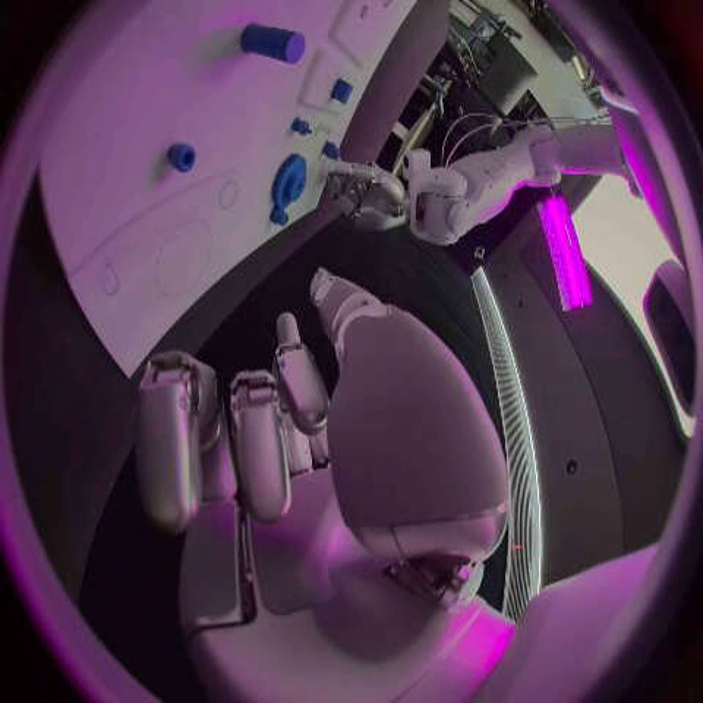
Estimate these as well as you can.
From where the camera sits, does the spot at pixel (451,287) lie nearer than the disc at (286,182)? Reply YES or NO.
NO

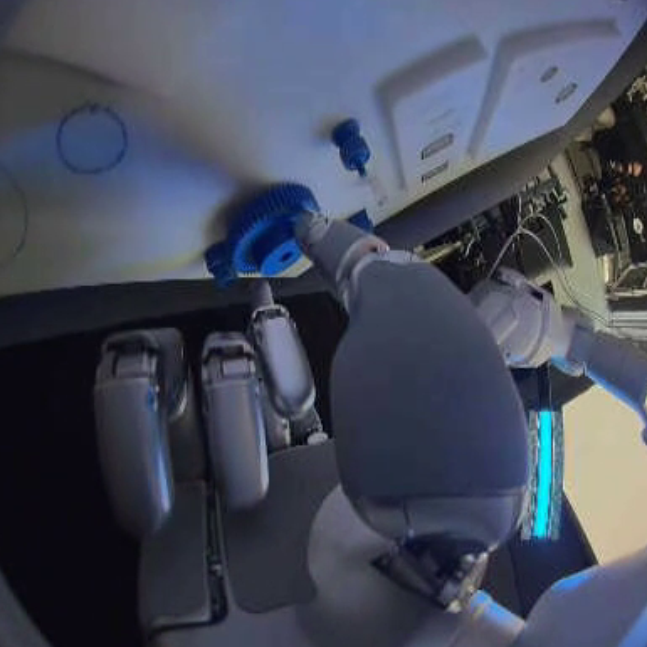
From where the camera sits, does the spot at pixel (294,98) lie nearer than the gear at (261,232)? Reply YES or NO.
YES

